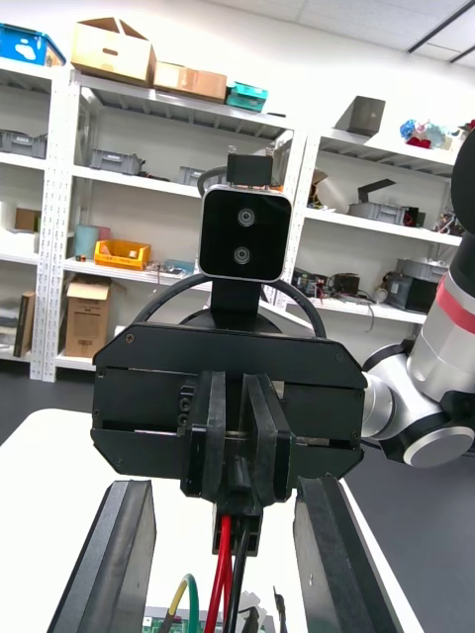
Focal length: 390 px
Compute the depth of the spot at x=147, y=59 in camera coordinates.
That's 196.1 centimeters.
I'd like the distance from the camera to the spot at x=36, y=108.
It's 226.0 centimeters away.
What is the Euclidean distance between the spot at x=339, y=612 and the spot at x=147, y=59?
I get 237.5 centimeters.
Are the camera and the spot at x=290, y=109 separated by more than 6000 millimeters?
no
